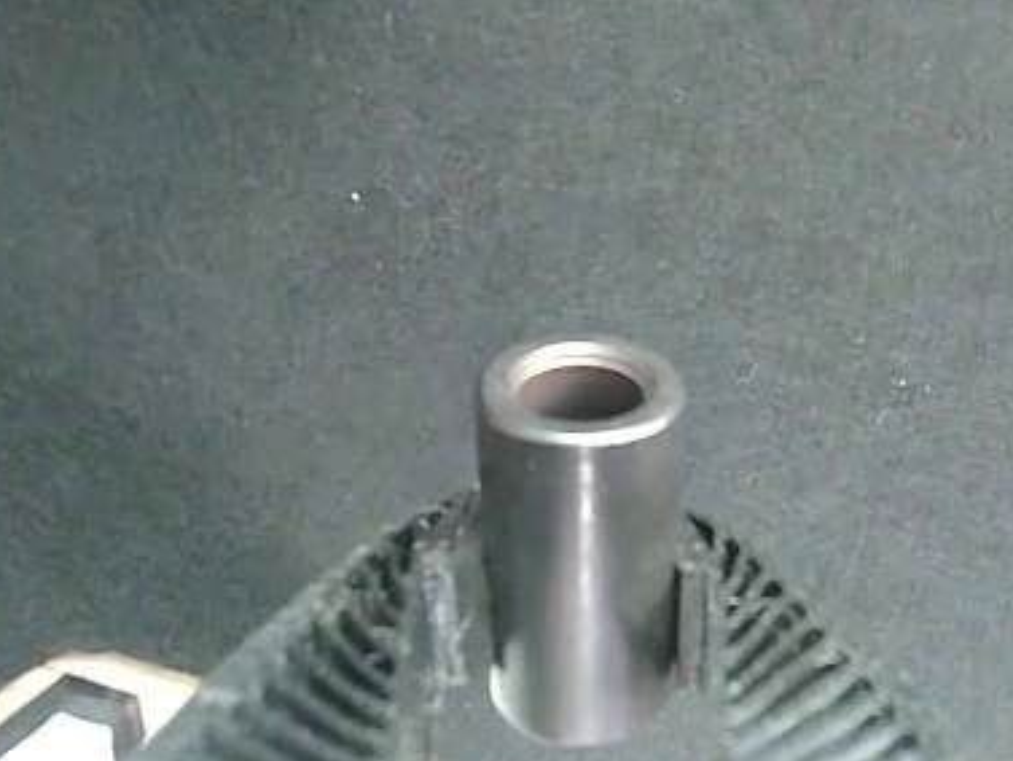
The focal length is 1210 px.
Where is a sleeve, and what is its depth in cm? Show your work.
Location: (579, 498)
Edges: (581, 339), (604, 744)
Span in the image = √((604 - 581)² + (744 - 339)²) = 406 px
Real span ≈ 4.1 cm
Distance = focal length · real span / span in the image = 1210 · 4.1 / 406 = 12.2 cm
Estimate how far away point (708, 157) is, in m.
0.23
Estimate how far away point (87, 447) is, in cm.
21.6
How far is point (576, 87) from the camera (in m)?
0.23
